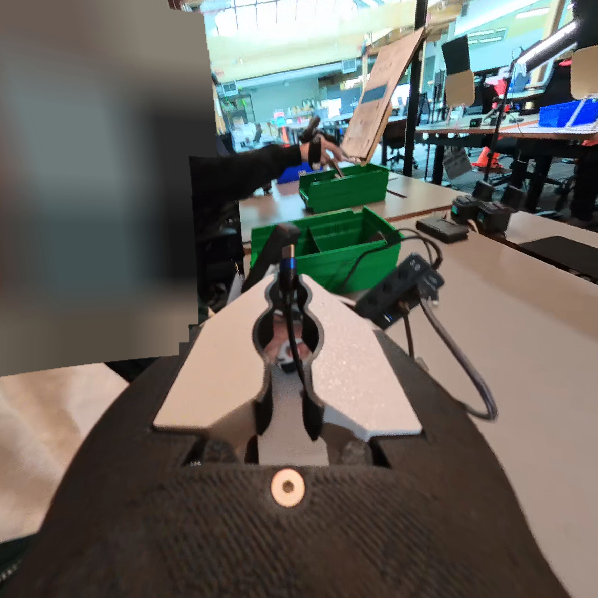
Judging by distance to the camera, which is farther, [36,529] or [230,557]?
[36,529]

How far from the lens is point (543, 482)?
25.5cm

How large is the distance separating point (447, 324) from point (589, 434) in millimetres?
190

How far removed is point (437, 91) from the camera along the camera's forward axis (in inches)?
128.59

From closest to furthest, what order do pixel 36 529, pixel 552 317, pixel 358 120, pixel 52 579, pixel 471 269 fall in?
pixel 52 579 → pixel 36 529 → pixel 552 317 → pixel 471 269 → pixel 358 120

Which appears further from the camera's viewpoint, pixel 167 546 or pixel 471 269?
pixel 471 269

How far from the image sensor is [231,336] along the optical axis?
0.294 feet

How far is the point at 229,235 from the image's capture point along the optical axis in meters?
1.05

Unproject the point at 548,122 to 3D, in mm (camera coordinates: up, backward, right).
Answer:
(1122, -1799, 1579)

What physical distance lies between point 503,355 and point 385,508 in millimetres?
420

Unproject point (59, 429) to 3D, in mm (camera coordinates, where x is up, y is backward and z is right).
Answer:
(-127, -257, -234)

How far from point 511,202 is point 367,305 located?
57.9cm

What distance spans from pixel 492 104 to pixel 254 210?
499.3 cm

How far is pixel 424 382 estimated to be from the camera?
7.7 centimetres

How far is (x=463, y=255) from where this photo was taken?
0.61 m

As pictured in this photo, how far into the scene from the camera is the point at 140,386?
0.07m

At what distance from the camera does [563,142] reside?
5.479ft

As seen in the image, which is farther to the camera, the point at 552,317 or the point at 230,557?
the point at 552,317

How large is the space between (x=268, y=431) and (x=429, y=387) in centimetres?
29.7

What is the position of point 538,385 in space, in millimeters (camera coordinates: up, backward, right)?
(-103, -333, 282)

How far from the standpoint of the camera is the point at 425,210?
85.2 cm

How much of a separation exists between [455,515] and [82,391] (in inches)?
14.32

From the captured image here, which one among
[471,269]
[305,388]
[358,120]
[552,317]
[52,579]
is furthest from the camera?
[358,120]
